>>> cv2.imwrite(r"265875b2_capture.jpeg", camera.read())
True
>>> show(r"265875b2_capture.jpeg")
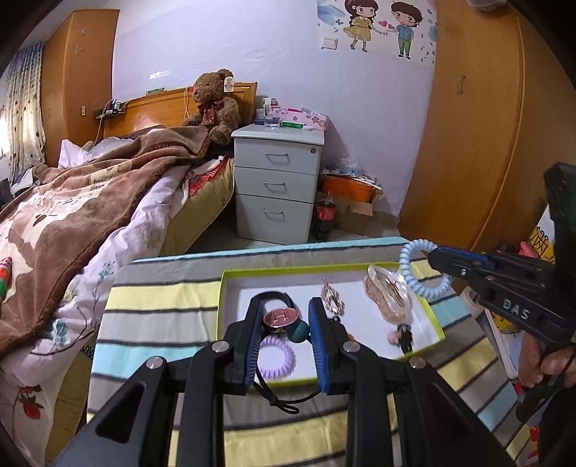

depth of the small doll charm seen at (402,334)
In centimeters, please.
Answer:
23.9 cm
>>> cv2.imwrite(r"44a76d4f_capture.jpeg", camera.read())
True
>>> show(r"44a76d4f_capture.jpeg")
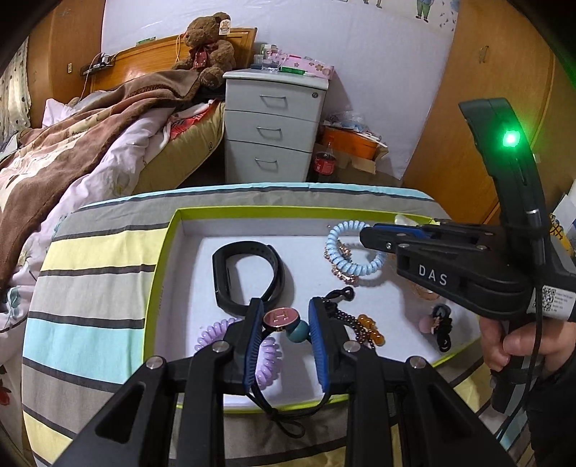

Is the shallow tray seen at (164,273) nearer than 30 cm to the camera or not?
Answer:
yes
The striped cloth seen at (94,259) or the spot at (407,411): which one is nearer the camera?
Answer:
the spot at (407,411)
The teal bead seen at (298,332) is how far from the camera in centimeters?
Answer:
11.3 cm
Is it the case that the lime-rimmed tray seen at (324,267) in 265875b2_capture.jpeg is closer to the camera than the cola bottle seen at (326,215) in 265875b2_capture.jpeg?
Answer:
yes
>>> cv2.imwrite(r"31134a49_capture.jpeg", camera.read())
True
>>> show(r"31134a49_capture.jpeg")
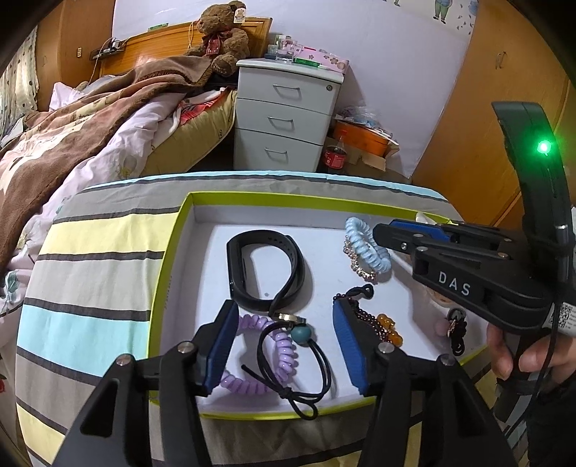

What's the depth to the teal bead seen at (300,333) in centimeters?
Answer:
12.6 cm
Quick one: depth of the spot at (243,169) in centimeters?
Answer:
98.5 cm
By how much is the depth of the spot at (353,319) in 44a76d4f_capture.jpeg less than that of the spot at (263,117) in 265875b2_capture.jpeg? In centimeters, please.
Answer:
86.8 cm
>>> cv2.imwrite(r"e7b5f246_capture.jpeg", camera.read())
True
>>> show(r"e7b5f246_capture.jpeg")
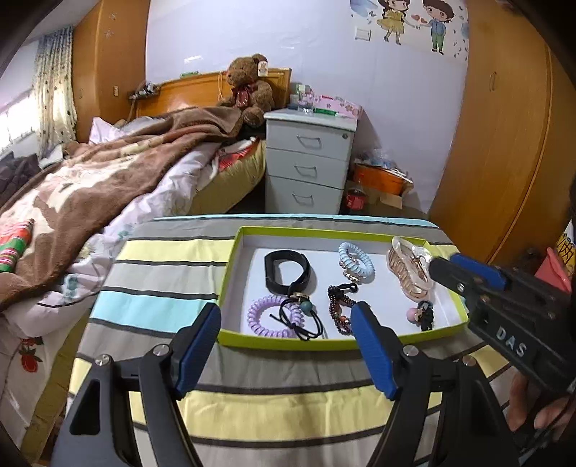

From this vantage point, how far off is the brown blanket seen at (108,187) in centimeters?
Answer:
53.5 cm
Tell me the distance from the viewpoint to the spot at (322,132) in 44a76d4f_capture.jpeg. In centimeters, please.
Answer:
99.1 cm
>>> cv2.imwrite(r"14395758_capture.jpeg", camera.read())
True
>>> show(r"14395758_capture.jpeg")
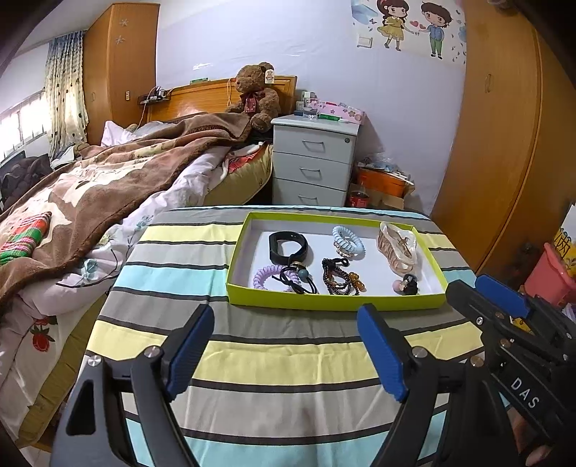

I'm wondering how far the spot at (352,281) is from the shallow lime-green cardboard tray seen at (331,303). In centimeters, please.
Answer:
5.5 cm
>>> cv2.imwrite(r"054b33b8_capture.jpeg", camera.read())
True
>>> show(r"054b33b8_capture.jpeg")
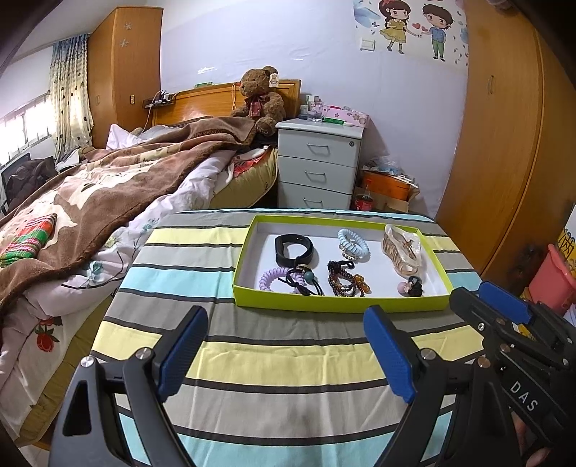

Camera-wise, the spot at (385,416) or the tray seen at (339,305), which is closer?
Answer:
the spot at (385,416)
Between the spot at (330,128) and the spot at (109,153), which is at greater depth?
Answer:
the spot at (109,153)
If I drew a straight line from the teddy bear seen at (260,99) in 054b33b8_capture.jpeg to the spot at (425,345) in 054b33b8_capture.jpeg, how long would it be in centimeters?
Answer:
126.4 cm
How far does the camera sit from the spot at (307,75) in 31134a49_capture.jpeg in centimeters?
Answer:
60.8 cm
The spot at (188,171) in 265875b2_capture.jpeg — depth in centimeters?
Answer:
83.2 cm
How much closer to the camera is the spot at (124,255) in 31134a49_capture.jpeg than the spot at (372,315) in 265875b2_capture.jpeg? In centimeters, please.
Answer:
13.1 cm
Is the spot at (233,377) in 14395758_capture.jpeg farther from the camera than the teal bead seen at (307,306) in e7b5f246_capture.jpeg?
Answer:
no
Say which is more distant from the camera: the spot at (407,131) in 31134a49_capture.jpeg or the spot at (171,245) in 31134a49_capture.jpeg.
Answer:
the spot at (407,131) in 31134a49_capture.jpeg
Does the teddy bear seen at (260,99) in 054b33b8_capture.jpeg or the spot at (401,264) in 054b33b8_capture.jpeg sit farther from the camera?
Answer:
the teddy bear seen at (260,99) in 054b33b8_capture.jpeg
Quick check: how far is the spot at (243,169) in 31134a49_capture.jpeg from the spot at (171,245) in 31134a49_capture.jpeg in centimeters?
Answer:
93.9 cm
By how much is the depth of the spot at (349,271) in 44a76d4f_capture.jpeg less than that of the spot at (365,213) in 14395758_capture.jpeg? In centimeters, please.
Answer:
23.5 cm
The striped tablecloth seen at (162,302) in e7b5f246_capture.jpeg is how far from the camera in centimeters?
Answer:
21.9 cm
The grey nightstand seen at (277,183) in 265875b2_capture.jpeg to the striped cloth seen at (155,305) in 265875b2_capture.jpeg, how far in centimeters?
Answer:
81.7 cm
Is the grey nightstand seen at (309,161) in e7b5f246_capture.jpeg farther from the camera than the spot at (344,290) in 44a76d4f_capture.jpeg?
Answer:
yes
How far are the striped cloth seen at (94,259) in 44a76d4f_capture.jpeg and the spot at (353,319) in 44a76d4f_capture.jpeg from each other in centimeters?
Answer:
24.2 cm
